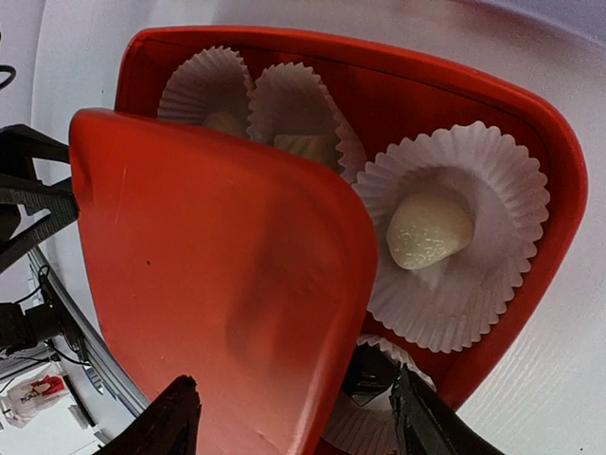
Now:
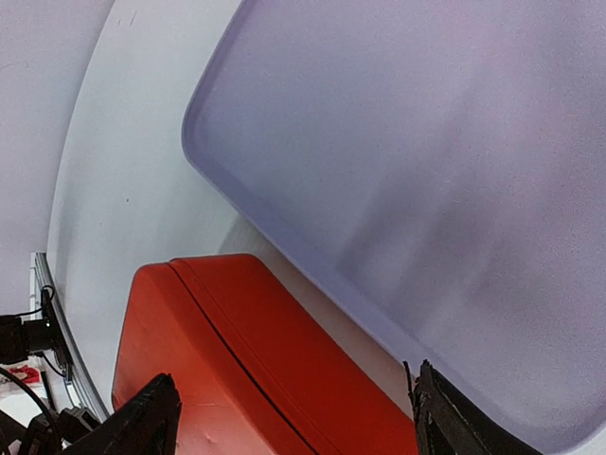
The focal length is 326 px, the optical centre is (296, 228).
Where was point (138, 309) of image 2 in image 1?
moved
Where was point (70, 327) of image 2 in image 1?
[73, 298]
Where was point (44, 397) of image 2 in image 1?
[73, 404]
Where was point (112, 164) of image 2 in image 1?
[81, 76]
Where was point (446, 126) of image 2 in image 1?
out of view
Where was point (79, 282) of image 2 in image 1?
[69, 235]
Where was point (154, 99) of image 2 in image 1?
out of view
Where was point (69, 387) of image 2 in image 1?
[89, 370]
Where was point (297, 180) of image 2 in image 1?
out of view
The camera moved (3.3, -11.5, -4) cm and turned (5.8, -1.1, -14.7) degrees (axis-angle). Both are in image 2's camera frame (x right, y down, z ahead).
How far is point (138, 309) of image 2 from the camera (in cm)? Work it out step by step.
Same point in image 1: it moved, so can't triangulate
Depth ≈ 15.2 cm
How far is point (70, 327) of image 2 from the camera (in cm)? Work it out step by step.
Same point in image 1: (73, 298)
Lens distortion: too large to triangulate
Depth ≈ 46.9 cm
